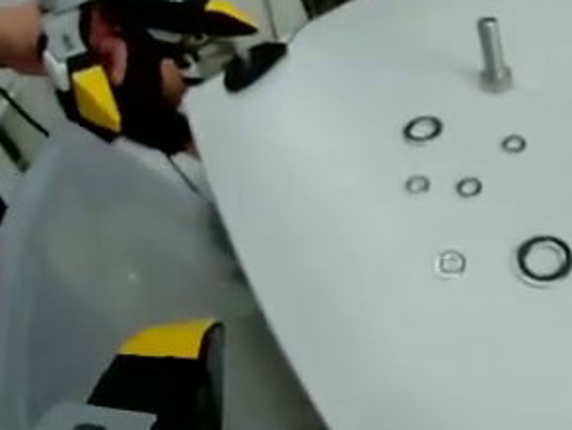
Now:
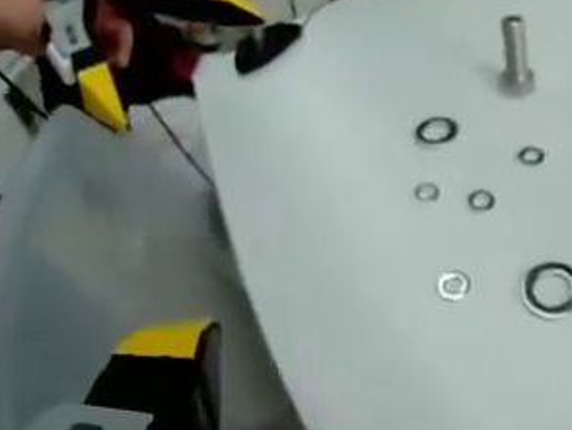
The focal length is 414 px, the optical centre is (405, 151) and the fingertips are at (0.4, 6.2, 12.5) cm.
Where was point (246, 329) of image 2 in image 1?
[252, 328]
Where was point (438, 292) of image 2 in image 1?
[435, 271]
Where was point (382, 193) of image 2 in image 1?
[374, 189]
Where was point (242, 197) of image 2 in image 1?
[239, 206]
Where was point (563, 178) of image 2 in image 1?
[545, 162]
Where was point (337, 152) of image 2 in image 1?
[329, 156]
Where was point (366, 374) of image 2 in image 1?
[372, 355]
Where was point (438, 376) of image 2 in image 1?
[441, 350]
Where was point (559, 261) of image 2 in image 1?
[548, 235]
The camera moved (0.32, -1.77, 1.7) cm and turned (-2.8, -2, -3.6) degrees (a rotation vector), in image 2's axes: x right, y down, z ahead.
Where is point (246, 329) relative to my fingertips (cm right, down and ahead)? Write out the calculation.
Match in image 1: (252, 328)
Lens distortion: too large to triangulate
Depth ≈ 23.7 cm
Right of the camera ≈ -10.4 cm
Down from the camera ≈ 11.6 cm
Offset = (right, down, depth) - fingertips = (-10.4, 11.6, 23.7) - (0.4, 6.2, 12.5) = (-10.8, 5.4, 11.2) cm
Between the fingers? no
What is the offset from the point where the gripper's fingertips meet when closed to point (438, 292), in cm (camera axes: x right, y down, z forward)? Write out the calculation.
Match in image 1: (435, 271)
Lens distortion: small
Corrected for the turn = (435, 271) rotated by (2.8, 2, 3.6) degrees = (442, 252)
Shift in y = 252 - 292 = -40 px
Pixels from centre = 252 - 151 = 101 px
Depth = (focal length × move down - pixels from centre × move ahead) / shift = (414 × (-1.77) - 101 × 1.7) / (-40) = (-732.78 - 171.7) / (-40) = -904.48 / (-40) = 22.6 cm
Right of the camera ≈ 1.9 cm
Down from the camera ≈ 8.0 cm
Offset = (right, down, depth) - fingertips = (1.9, 8.0, 22.6) - (0.4, 6.2, 12.5) = (1.5, 1.8, 10.1) cm
Between the fingers? no
